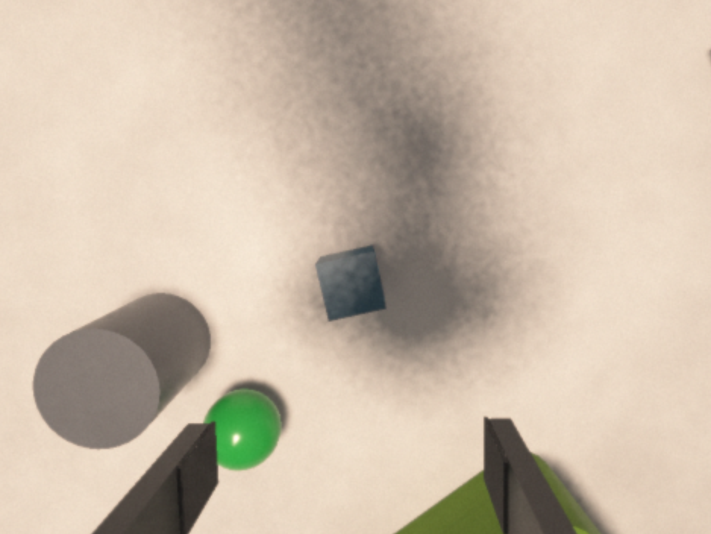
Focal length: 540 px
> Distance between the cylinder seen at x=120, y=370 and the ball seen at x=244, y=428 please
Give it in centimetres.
About 6.8 centimetres.
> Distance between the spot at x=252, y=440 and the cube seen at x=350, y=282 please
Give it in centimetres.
About 9.0 centimetres.
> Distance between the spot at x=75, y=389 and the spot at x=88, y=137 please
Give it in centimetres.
About 13.1 centimetres.
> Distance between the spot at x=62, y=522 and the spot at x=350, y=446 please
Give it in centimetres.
About 16.8 centimetres.
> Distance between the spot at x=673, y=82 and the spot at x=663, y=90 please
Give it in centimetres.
About 0.7 centimetres.
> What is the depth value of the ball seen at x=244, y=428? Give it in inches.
About 10.4 inches.
